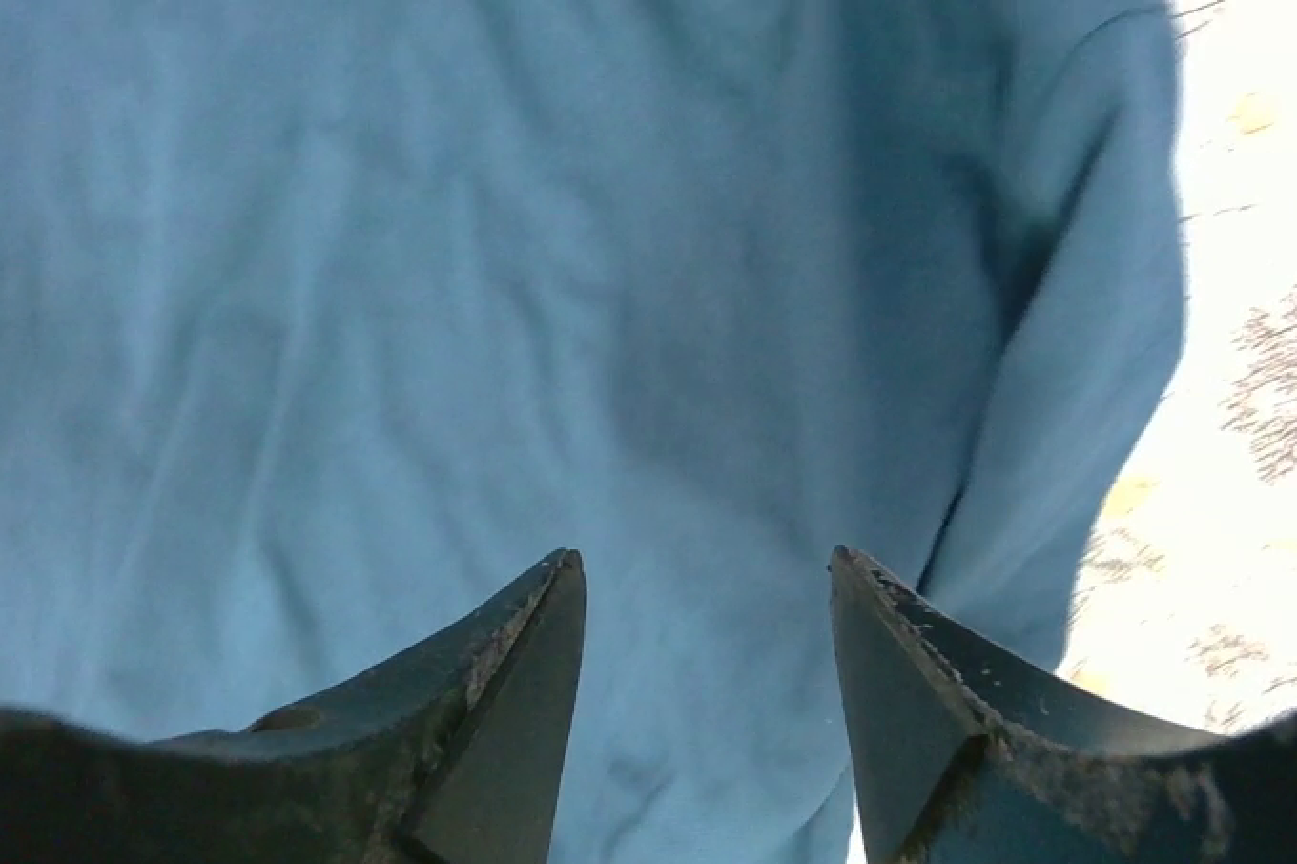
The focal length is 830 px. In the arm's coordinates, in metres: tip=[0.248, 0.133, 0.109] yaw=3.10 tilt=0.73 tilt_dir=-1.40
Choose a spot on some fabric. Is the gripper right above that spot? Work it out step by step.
Fabric: at (407, 290)
Where the gripper would land: (761, 488)
Gap right in the picture ≈ -0.113 m
Gap up in the picture ≈ 0.055 m
Picture right, in the arm's axes = (cos(yaw), sin(yaw)) = (cos(3.10), sin(3.10)) = (-0.999, 0.042)
Picture up, in the arm's axes = (-sin(yaw), cos(yaw)) = (-0.042, -0.999)
Move = gap right × picture right + gap up × picture up = -0.113 × (-0.999, 0.042) + 0.055 × (-0.042, -0.999) = (0.111, -0.060) m
New position = tip + move = (0.248, 0.133) + (0.111, -0.060) = (0.359, 0.073) m
Length of the move = √(0.111² + (-0.060)²) = 0.126 m
Lined up (within 0.02 m)? 0.126 ≥ 0.02, so no
